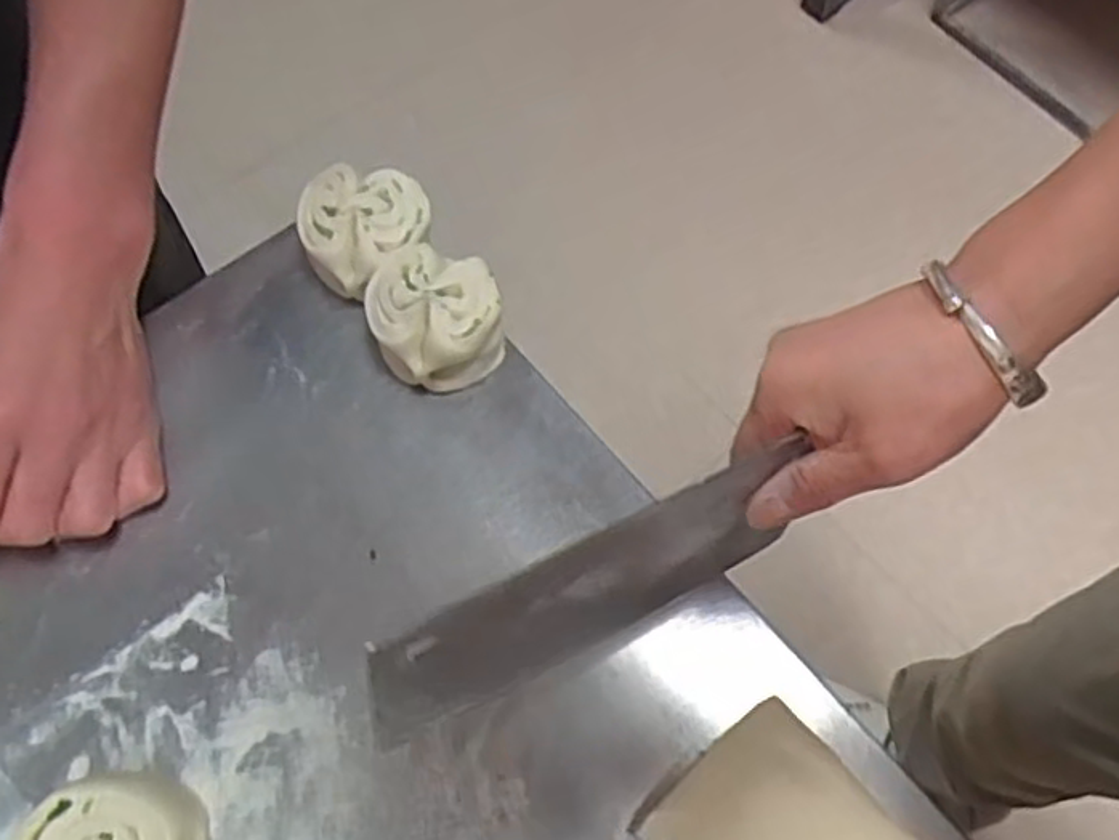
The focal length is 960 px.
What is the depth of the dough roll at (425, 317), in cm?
46.8
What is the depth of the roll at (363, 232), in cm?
48.9
